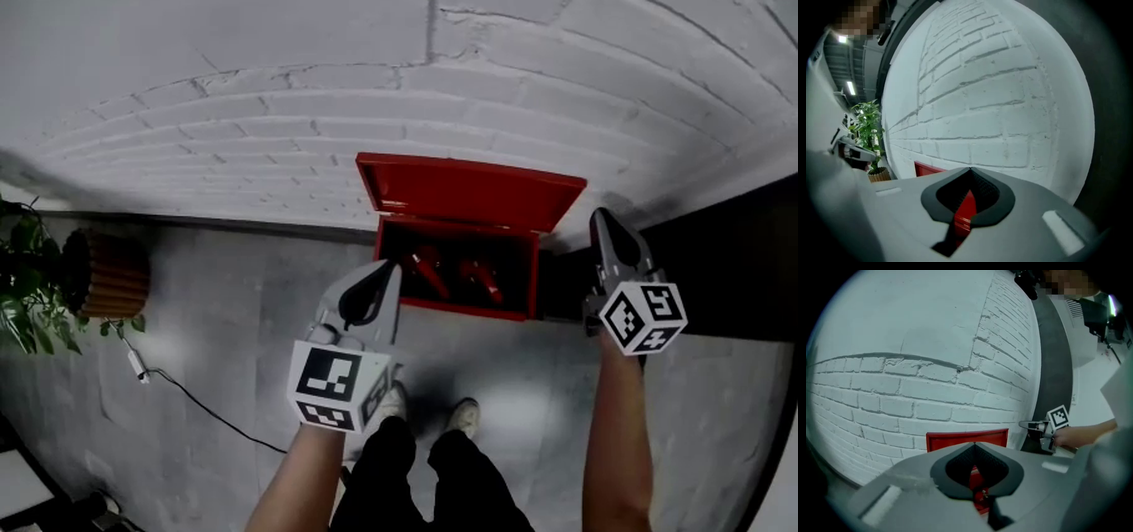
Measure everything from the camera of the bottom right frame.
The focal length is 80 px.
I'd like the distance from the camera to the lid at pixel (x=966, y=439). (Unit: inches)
Somewhere near 11.0 inches.
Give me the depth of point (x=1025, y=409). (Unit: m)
It's roughly 0.413 metres from the lens.
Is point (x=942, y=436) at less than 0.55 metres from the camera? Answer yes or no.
Yes.
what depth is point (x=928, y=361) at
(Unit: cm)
Around 19.1 centimetres.
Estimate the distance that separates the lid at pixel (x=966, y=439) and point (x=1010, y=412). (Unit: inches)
~9.7 inches
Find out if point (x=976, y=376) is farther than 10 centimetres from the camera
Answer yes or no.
Yes.
